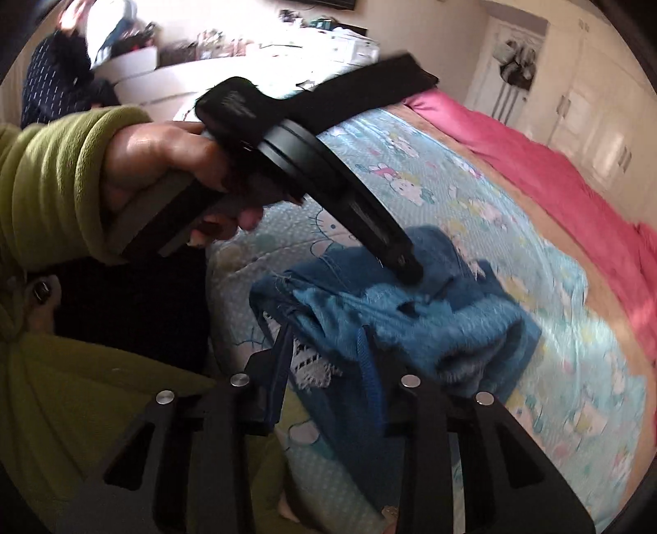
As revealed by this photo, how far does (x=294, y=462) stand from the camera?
0.461 ft

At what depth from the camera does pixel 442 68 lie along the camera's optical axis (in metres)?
1.945

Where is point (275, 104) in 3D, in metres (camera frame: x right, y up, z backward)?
(-0.022, 0.071, -0.090)

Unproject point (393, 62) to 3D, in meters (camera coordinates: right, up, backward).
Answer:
(0.036, 0.109, -0.095)

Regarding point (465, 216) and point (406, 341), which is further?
point (465, 216)

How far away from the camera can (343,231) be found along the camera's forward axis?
0.262 metres

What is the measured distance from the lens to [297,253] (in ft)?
0.769

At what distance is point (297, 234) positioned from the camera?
0.249 metres

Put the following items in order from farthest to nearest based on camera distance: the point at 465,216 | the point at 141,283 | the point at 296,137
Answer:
the point at 465,216 → the point at 141,283 → the point at 296,137

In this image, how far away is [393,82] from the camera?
100mm

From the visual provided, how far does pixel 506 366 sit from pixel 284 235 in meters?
0.238

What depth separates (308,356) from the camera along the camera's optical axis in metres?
0.159

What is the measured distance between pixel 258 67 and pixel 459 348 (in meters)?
1.697

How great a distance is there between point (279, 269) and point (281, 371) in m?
0.141

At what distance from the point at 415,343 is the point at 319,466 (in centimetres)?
10.8

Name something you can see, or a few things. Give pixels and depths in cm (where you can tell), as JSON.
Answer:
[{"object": "pants", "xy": [451, 320], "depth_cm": 14.0}, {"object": "lace", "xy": [312, 369]}]

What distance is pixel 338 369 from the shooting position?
0.154 meters

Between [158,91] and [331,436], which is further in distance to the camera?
[158,91]
